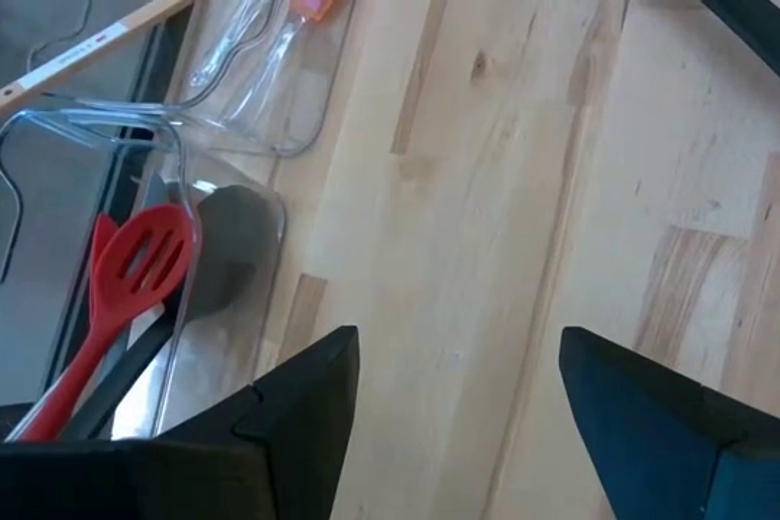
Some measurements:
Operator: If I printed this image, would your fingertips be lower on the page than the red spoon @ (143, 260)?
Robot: yes
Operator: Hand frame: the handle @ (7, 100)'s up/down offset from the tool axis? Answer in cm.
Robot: up by 5.3
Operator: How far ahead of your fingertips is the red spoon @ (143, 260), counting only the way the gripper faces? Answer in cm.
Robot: 19.6
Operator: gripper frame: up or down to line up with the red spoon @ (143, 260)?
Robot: down
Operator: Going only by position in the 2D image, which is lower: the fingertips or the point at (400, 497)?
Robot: the point at (400, 497)
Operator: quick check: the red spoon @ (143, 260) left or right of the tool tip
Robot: left
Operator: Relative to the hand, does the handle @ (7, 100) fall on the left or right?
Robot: left
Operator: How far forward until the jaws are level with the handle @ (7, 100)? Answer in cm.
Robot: 20.1
